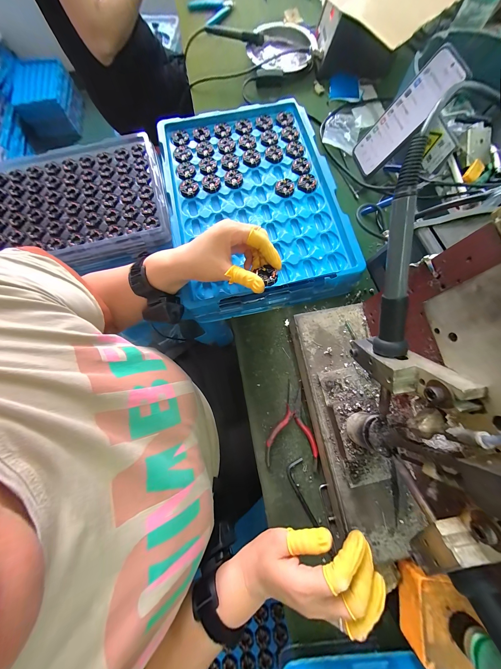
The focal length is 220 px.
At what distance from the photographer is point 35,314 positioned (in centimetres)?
19.0

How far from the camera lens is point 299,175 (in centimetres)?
37.4

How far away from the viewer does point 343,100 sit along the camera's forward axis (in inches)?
19.14

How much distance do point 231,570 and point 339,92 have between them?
89.6 centimetres

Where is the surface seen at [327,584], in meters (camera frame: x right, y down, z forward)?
(0.071, 0.230, 0.199)

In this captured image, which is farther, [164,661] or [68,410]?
[164,661]

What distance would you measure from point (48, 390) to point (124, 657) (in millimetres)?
206

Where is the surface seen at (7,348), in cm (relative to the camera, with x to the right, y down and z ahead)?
(-18.4, 1.1, 16.4)

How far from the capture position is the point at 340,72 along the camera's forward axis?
1.663 ft

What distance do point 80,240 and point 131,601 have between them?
55.0 cm

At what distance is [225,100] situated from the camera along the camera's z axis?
511 mm

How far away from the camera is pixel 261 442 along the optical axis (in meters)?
0.31

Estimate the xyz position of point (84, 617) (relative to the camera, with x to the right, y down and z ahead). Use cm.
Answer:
(-11.3, 19.1, 14.7)

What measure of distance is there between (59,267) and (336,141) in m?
0.55

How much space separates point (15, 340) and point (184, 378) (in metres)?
0.18

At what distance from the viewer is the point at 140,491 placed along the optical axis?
7.92 inches

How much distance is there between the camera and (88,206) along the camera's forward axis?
464 mm

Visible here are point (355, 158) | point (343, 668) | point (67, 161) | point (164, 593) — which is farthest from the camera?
point (67, 161)

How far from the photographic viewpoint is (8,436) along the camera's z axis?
5.60 inches

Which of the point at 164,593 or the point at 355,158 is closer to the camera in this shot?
the point at 164,593

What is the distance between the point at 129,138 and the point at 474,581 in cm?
82.3

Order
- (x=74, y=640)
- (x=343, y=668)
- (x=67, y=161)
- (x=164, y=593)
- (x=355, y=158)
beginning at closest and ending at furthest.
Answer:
1. (x=74, y=640)
2. (x=164, y=593)
3. (x=343, y=668)
4. (x=355, y=158)
5. (x=67, y=161)

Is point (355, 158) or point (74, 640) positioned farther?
point (355, 158)
